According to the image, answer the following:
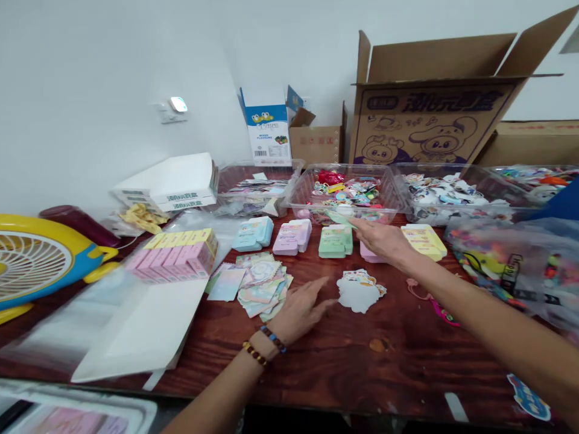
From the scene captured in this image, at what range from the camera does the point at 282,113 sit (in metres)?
0.93

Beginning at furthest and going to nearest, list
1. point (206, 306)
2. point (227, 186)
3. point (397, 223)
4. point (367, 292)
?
point (227, 186) → point (397, 223) → point (206, 306) → point (367, 292)

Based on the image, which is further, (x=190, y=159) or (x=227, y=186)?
(x=227, y=186)

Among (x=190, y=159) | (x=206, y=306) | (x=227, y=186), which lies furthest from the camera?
(x=227, y=186)

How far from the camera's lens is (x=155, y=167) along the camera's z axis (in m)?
0.79

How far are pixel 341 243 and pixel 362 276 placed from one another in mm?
117

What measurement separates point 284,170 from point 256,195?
0.27 m

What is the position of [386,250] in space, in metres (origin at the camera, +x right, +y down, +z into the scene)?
(0.162, 0.074, 0.294)

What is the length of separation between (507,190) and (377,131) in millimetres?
567

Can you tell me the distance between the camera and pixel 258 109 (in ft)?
3.13

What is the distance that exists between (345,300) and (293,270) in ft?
0.51

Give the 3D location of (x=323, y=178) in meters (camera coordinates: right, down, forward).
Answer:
(0.159, -0.236, 0.848)

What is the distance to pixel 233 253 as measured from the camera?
562mm

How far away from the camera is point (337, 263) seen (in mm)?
478

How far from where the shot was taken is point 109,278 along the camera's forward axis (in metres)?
0.53

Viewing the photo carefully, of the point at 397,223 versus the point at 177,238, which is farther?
the point at 397,223

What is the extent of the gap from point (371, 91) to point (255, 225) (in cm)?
77.2

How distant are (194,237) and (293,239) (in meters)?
0.25

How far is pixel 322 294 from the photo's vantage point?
41.1 centimetres

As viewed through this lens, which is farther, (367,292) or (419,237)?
(419,237)

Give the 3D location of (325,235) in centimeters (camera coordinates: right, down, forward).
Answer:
(10.5, 7.1, 52.8)

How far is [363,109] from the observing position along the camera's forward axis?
72.6 centimetres

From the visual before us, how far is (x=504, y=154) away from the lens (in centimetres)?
72.7
